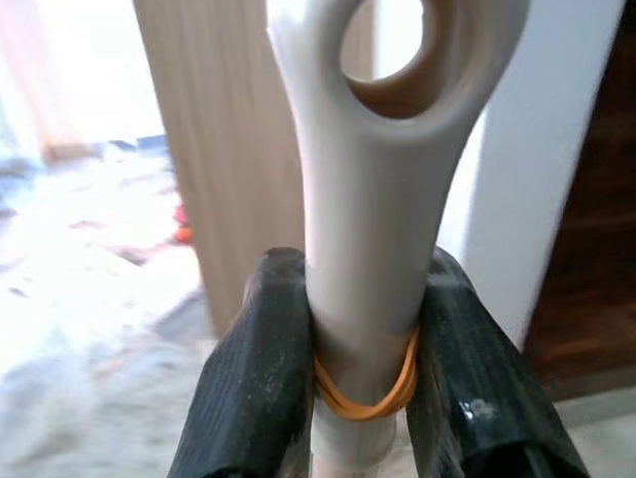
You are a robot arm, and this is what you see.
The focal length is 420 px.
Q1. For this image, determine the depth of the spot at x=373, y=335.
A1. The estimated depth of the spot at x=373, y=335 from the camera is 0.068 m.

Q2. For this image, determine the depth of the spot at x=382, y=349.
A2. The estimated depth of the spot at x=382, y=349 from the camera is 0.070 m.

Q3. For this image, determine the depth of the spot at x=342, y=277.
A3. The estimated depth of the spot at x=342, y=277 from the camera is 0.063 m.

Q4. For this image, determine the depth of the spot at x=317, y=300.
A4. The estimated depth of the spot at x=317, y=300 from the camera is 0.069 m.

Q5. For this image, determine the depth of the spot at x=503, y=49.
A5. The estimated depth of the spot at x=503, y=49 from the camera is 0.081 m.

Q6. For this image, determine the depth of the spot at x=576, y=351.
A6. The estimated depth of the spot at x=576, y=351 from the camera is 0.842 m.

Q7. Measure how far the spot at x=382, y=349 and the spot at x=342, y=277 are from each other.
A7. The segment joining the spot at x=382, y=349 and the spot at x=342, y=277 has a length of 0.016 m.

